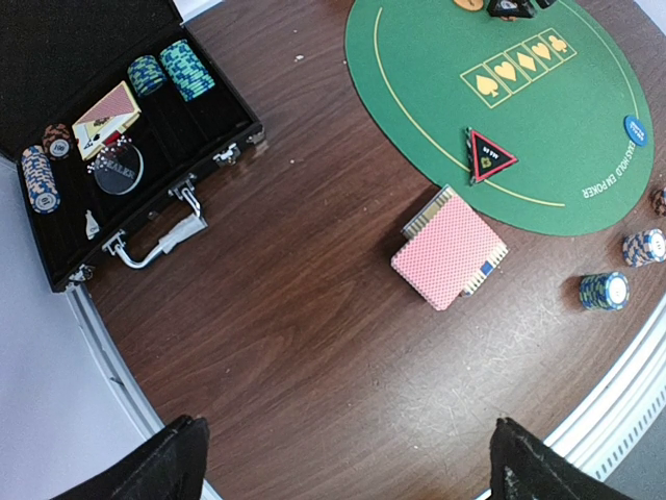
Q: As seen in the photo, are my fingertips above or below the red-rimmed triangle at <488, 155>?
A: below
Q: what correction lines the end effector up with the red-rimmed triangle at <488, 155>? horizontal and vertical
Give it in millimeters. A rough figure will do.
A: right 153, up 48
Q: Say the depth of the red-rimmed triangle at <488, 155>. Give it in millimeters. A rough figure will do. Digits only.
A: 343
